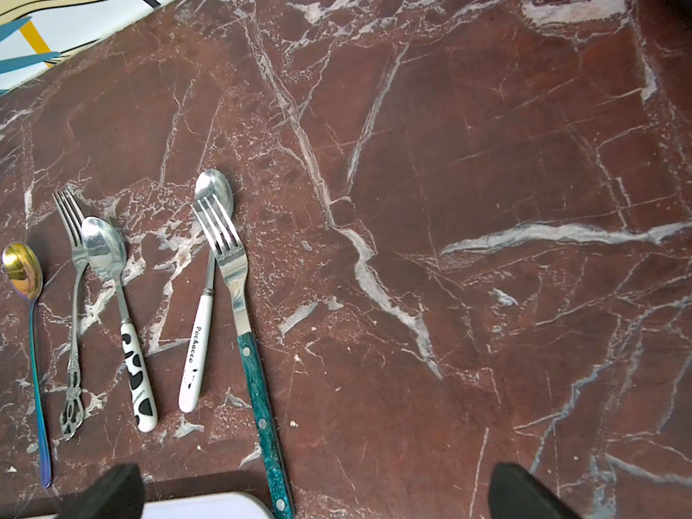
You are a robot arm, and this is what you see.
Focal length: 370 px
How far should the hand move laterally to line up with the teal-handled fork near (227, 247) (cm)? Round it.
Answer:
Roughly 7 cm left.
What's the approach-axis offset to the teal-handled fork near (227, 247) from the fingertips (cm)? Round it.
Answer:
It's 21 cm.
